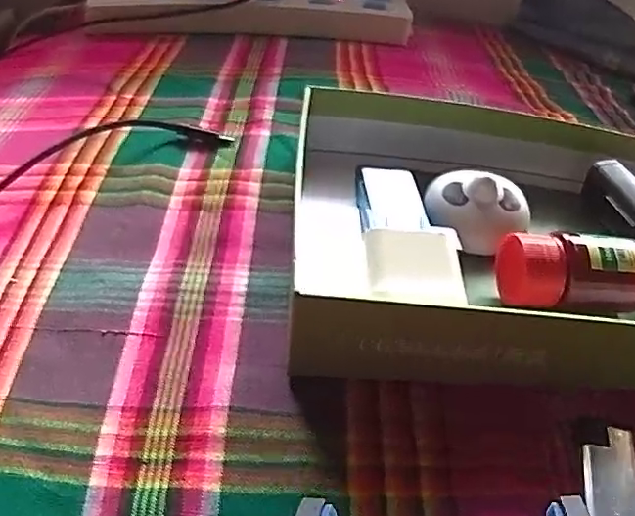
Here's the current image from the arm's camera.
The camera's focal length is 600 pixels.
Tell me the distance from the camera to point <264, 279>.
=> 22.8 cm.
Point <61, 11> or point <330, 417>, which one's closer?
=> Point <330, 417>.
Tell me: point <158, 222> or point <480, 427>, which is nearer the camera?
=> Point <480, 427>.
Let me know the depth of point <126, 314>.
=> 20.8 cm.
What is the depth value of point <40, 284>?
=> 21.9 cm.
Estimate the distance that separates point <158, 222> and point <126, 314>.
=> 5.5 cm.
What's the length of the vector from point <480, 427> to point <264, 279>?
=> 9.7 cm.
